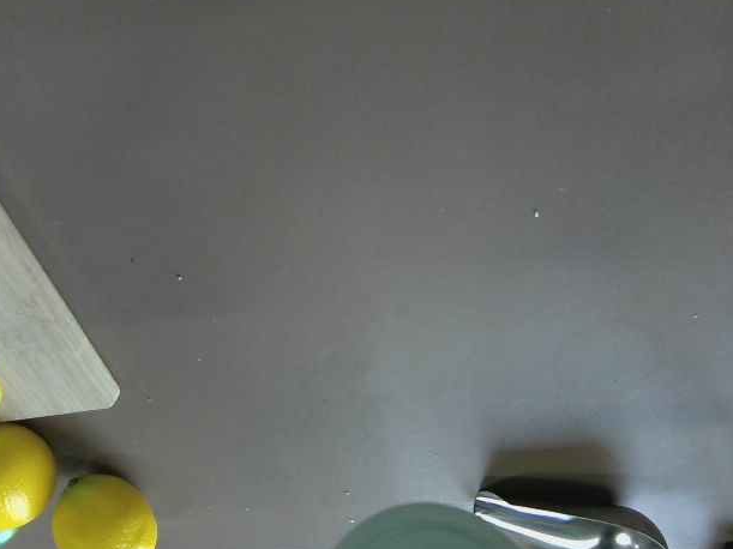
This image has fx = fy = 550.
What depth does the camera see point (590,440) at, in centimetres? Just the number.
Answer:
39.9
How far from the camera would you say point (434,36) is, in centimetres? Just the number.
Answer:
24.4
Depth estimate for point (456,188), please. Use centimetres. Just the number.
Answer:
28.7
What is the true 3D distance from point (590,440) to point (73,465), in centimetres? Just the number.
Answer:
39.3
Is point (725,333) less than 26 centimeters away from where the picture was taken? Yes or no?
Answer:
No.
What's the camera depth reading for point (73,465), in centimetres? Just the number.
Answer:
43.4
